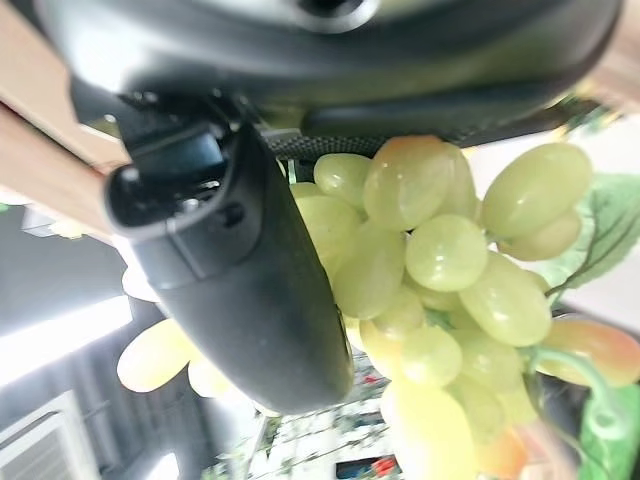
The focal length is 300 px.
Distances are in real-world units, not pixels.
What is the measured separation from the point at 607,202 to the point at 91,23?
145 millimetres

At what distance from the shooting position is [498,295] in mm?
91

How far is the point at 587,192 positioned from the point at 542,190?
0.032 metres

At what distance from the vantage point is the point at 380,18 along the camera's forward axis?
39 millimetres

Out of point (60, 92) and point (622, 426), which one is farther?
point (60, 92)

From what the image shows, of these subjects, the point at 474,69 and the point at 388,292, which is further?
the point at 388,292

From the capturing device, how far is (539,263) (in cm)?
10.4

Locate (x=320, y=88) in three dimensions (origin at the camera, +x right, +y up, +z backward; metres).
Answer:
(0.000, 0.027, -0.050)

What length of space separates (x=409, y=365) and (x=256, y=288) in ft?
0.192

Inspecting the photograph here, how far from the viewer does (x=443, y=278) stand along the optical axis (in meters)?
0.086

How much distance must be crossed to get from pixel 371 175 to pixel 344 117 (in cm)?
3.3

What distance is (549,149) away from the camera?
0.287 feet

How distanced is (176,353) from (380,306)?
3.07 inches

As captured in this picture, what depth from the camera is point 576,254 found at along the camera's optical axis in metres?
0.109

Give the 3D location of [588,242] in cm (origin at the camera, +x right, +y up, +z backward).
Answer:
(9.8, 0.3, -10.8)

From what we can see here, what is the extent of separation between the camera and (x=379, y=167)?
3.39 inches

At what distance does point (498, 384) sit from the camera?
3.69 inches

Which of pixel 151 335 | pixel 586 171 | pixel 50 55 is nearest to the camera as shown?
pixel 586 171

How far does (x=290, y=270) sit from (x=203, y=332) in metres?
0.024

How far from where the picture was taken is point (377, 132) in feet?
0.207

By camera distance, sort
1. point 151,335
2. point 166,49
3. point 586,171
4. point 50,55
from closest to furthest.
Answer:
point 166,49 → point 586,171 → point 151,335 → point 50,55

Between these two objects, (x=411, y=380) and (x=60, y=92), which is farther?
(x=60, y=92)

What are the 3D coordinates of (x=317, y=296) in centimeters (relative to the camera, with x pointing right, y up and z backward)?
(0.0, -1.2, -7.6)
